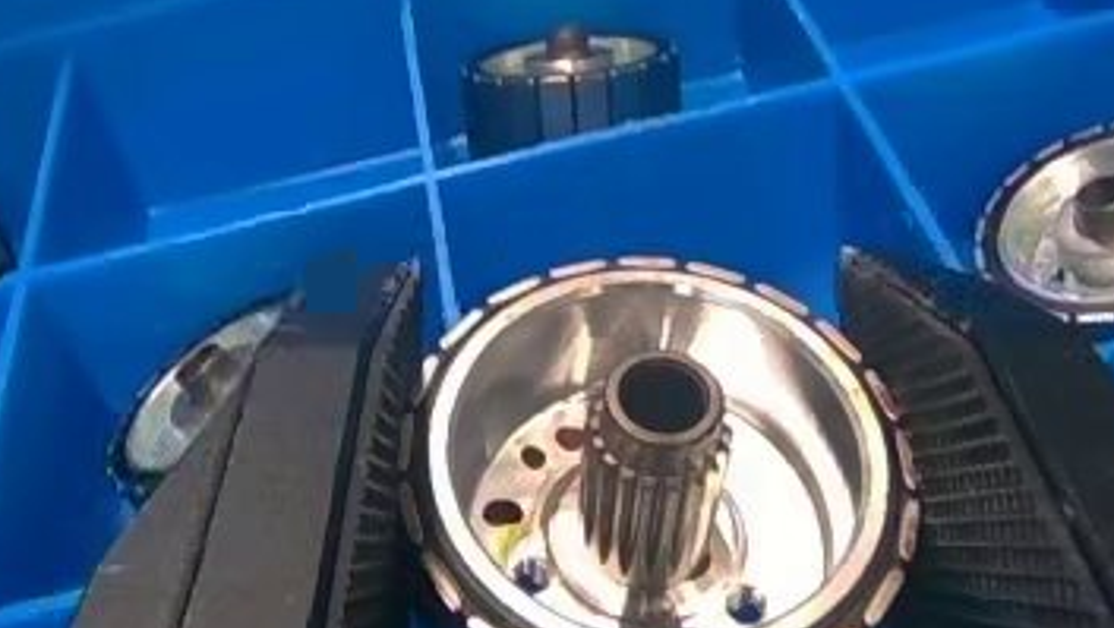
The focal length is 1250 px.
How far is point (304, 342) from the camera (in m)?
0.084
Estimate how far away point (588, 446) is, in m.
0.082
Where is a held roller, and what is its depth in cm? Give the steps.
Pixel: (654, 478)
Opposite edges: (436, 600), (911, 460)
Apparent size = √((911 − 436)² + (600 − 460)²) = 495 px
Physical size ≈ 3.3 cm
Distance from the camera = focal length × physical size / apparent size = 1250 × 3.3 / 495 = 8.3 cm
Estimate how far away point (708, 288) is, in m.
0.094
